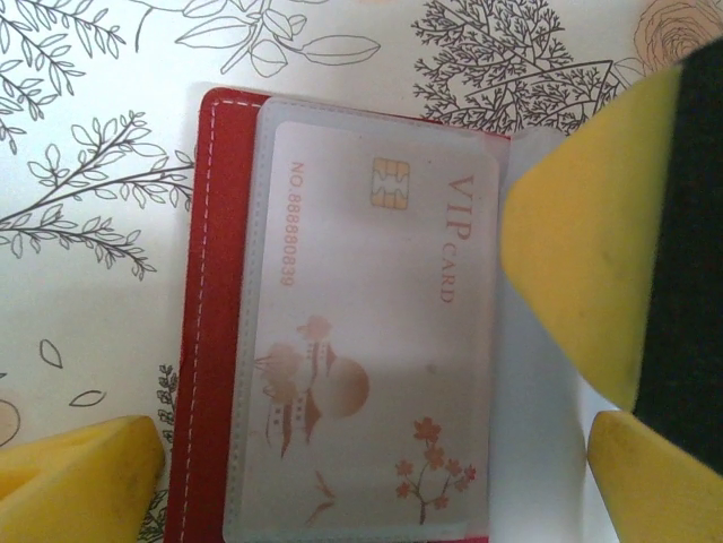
- viewer distance to the point at (337,94) (centimetres): 11.2
- farther one between the point at (504,45) and the point at (245,234): point at (504,45)
- distance camera to the point at (442,230) (centimetres): 10.5
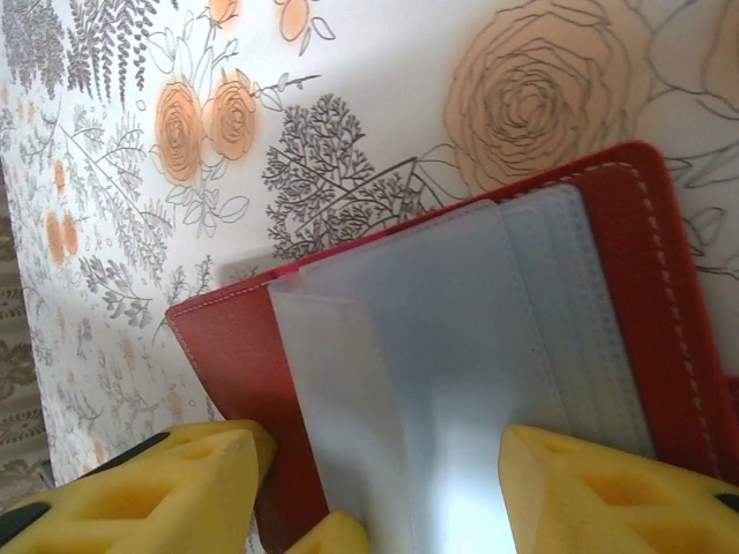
- viewer distance to the point at (650,139) (centimetres): 7.5
- farther one between the point at (504,249) and the point at (327,184): point at (327,184)
- distance camera to the point at (449,382) (centimetres): 9.8
